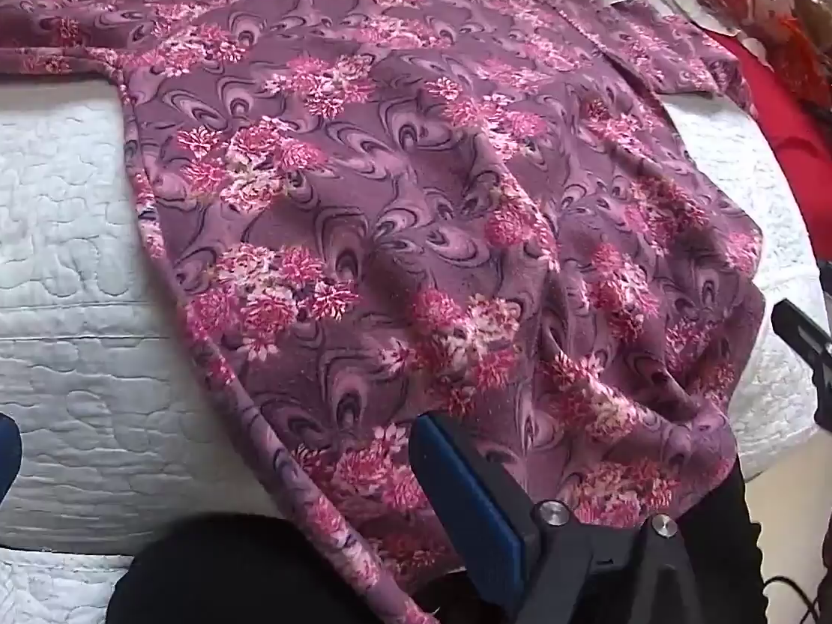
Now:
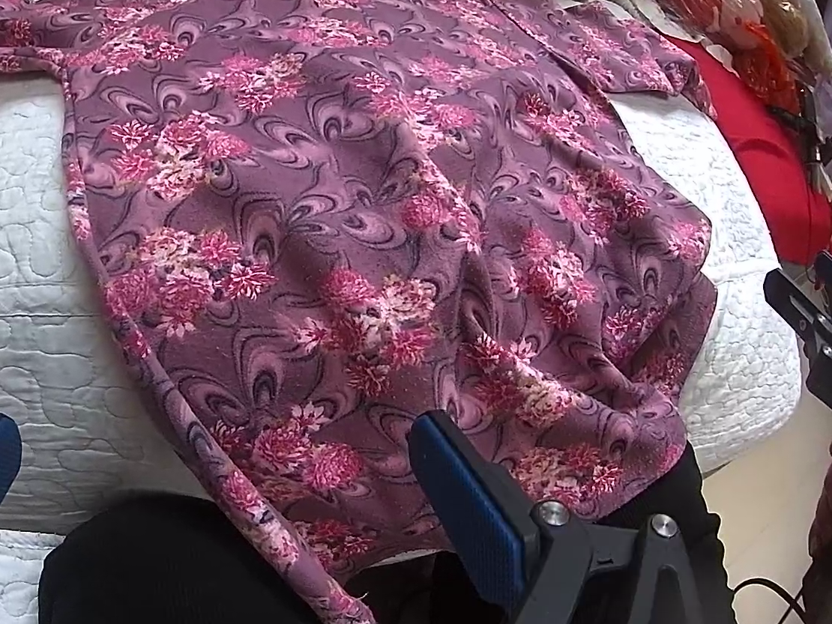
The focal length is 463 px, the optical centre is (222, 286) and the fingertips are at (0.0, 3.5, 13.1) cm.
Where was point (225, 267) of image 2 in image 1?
[309, 285]
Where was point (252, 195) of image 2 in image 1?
[335, 209]
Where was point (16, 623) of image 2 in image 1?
out of view
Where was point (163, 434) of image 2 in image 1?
[244, 460]
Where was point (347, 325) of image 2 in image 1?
[433, 347]
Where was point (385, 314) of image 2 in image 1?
[471, 336]
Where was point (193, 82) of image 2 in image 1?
[258, 85]
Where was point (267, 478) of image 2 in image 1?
[345, 499]
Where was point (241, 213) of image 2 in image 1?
[323, 229]
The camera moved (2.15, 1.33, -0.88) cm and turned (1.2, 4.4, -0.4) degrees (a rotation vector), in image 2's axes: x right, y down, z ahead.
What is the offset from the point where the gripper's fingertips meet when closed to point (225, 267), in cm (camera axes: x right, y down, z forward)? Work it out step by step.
Match in image 1: (309, 285)
Lens distortion: small
Corrected for the turn = (309, 285) rotated by (-1.2, -4.4, 0.4) degrees = (273, 295)
Shift in x = 273 - 225 = 48 px
Pixels from centre = 273 - 222 = 51 px
Depth = (focal length × move right - pixels from centre × move ahead) / shift = (463 × 2.15 - 51 × (-0.88)) / 48 = (995.45 - (-44.88)) / 48 = 1040.33 / 48 = 21.7 cm
Right of the camera = (x - centre x) × depth / focal length = (225 - 222) × 21.7 / 463 = 0.1 cm
Down from the camera = (y - centre y) × depth / focal length = (267 - 286) × 21.7 / 463 = -0.9 cm
Offset = (right, down, depth) - fingertips = (0.1, -0.9, 21.7) - (0.0, 3.5, 13.1) = (0.1, -4.4, 8.6) cm
Would the fingertips close on that exact spot? no
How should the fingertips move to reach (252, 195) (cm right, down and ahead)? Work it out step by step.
Match in image 1: (335, 209)
Lens distortion: small
Corrected for the turn = (335, 209) rotated by (-1.2, -4.4, 0.4) degrees = (298, 221)
Shift in x = 298 - 252 = 46 px
Pixels from centre = 298 - 222 = 76 px
Depth = (focal length × move right - pixels from centre × move ahead) / shift = (463 × 2.15 - 76 × (-0.88)) / 46 = (995.45 - (-66.88)) / 46 = 1062.33 / 46 = 23.1 cm
Right of the camera = (x - centre x) × depth / focal length = (252 - 222) × 23.1 / 463 = 1.5 cm
Down from the camera = (y - centre y) × depth / focal length = (195 - 286) × 23.1 / 463 = -4.5 cm
Offset = (right, down, depth) - fingertips = (1.5, -4.5, 23.1) - (0.0, 3.5, 13.1) = (1.5, -8.0, 10.0) cm
Would the fingertips close on that exact spot? no
